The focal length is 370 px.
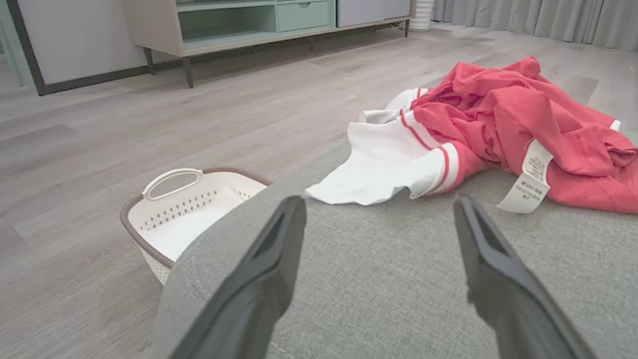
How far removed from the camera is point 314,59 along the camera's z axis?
2260mm

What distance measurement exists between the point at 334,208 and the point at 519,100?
164 millimetres

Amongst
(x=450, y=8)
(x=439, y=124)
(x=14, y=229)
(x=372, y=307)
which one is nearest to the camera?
(x=372, y=307)

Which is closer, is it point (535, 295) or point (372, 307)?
point (535, 295)

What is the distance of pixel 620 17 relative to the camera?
2.71 metres

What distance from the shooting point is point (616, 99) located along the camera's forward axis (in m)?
1.61

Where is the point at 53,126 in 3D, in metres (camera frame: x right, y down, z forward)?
(-0.922, -0.186, 1.432)

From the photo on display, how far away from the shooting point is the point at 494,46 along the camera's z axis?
2746 millimetres

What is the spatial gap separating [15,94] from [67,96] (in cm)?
23.9

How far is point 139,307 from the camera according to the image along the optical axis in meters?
0.70

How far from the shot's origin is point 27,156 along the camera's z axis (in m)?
1.23

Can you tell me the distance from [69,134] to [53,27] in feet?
1.98

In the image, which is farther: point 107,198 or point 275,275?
point 107,198

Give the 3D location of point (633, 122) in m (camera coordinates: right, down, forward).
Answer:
(1.313, -0.240, 1.365)

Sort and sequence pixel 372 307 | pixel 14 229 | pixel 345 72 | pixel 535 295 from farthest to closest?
pixel 345 72, pixel 14 229, pixel 372 307, pixel 535 295

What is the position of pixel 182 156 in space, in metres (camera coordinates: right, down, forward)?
(-0.408, -0.068, 1.205)

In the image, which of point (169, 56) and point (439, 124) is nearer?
point (439, 124)

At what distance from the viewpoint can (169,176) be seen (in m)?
0.76

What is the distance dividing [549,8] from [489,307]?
154.77 inches

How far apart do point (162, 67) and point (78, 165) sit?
3.225 ft

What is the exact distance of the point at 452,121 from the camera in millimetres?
319

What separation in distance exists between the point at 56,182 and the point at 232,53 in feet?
4.72

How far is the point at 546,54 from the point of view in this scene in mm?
2519
